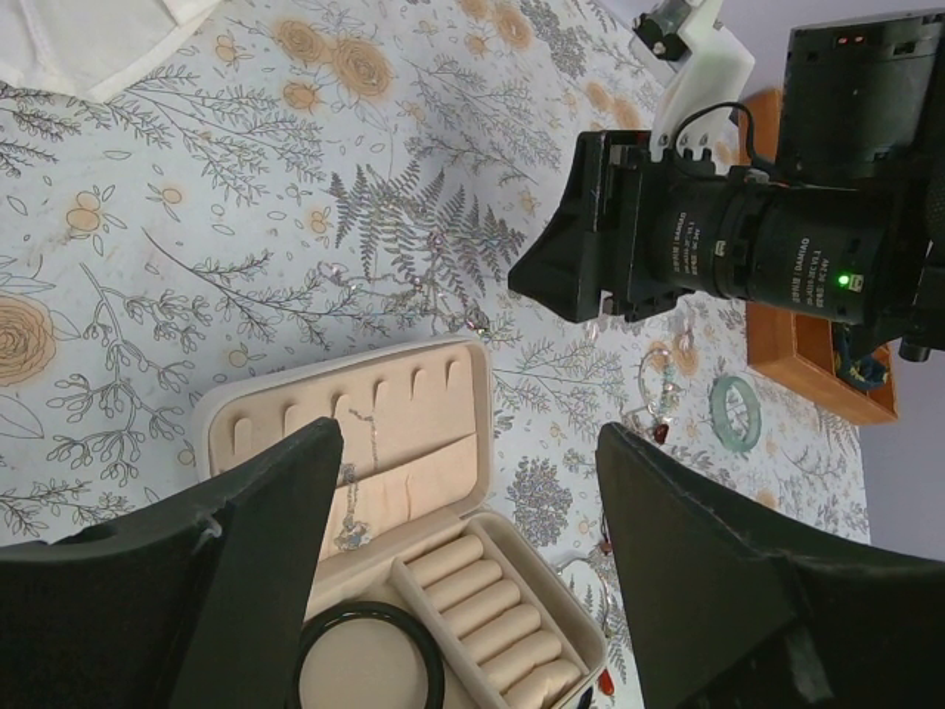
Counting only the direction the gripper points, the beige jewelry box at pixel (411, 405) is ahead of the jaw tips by 99 millimeters.
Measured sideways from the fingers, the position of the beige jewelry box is 30 millimeters to the left.
